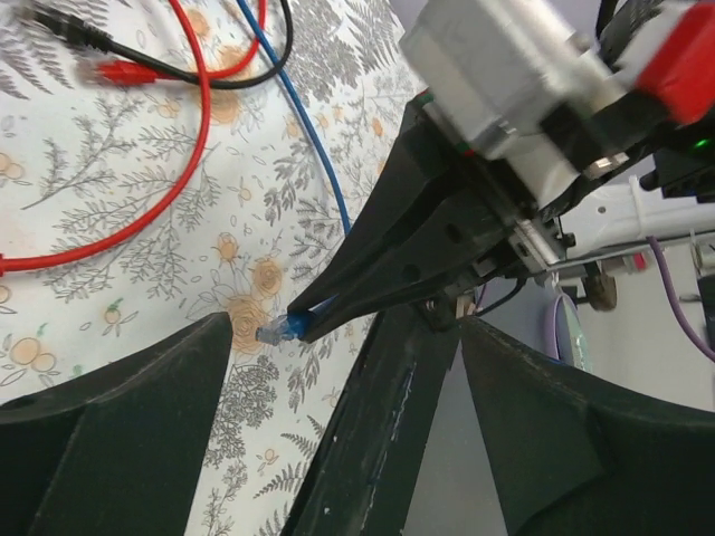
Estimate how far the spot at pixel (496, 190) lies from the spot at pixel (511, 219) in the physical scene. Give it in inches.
0.4 in
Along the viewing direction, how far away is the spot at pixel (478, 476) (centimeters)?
51.0 cm
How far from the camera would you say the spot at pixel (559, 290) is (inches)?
34.9 in
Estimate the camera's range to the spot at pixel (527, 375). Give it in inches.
3.7 in
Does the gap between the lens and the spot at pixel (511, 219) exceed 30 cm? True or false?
False
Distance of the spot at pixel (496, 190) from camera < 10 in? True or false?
True
